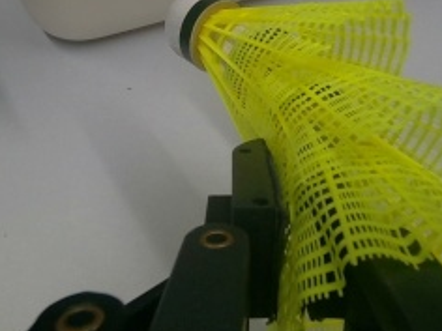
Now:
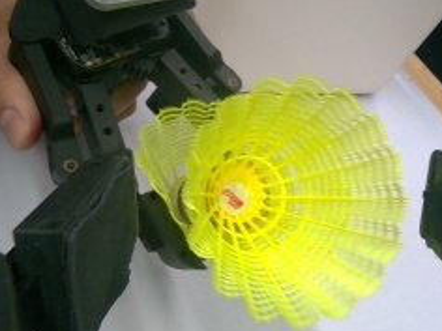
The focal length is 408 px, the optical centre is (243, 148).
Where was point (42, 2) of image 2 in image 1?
out of view
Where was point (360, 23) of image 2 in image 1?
out of view
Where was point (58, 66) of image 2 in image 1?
out of view
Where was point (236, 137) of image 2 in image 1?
moved
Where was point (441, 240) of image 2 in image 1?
on the gripper
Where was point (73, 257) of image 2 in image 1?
on the gripper
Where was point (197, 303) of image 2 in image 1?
out of view
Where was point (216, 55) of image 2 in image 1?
moved
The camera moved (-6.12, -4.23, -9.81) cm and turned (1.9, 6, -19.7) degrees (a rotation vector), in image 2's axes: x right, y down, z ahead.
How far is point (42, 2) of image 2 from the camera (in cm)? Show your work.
Match in image 1: out of view, so can't triangulate
Depth by eye ≈ 16.0 cm
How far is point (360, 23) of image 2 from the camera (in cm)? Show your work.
Match in image 1: out of view, so can't triangulate
Depth by eye ≈ 33.4 cm
